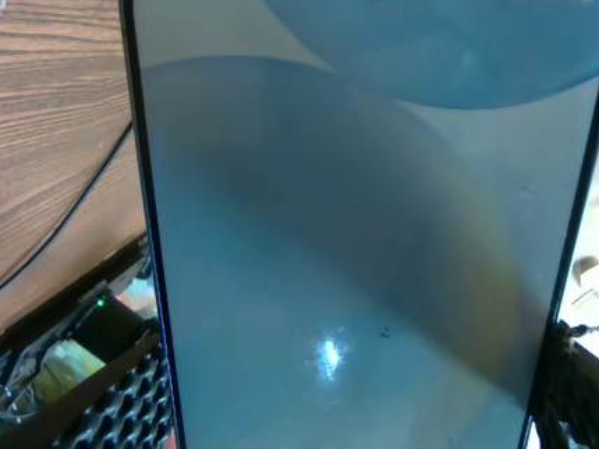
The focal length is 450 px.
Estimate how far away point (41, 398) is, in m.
0.480
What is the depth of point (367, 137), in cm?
7.6
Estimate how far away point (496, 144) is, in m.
0.075
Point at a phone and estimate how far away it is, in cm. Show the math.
Position in the image: (371, 84)
Edges: (145, 198), (582, 198)
Span in pixels = 582 - 145 = 437 px
Real span ≈ 7.7 cm
Depth = focal length · real span / span in pixels = 450 · 7.7 / 437 = 7.9 cm
